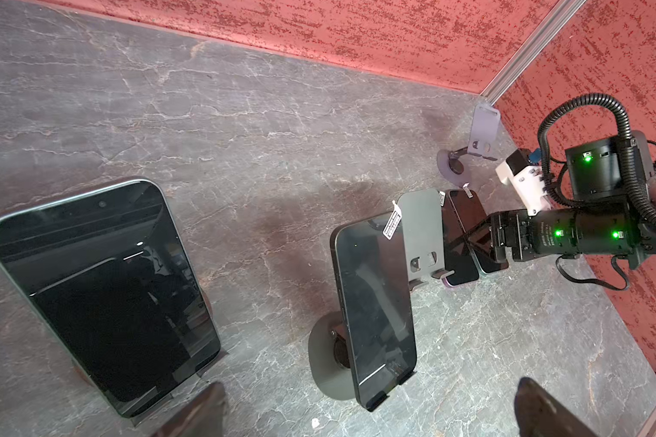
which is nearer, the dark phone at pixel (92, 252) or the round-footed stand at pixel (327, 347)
The dark phone.

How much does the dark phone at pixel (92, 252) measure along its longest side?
142 mm or so.

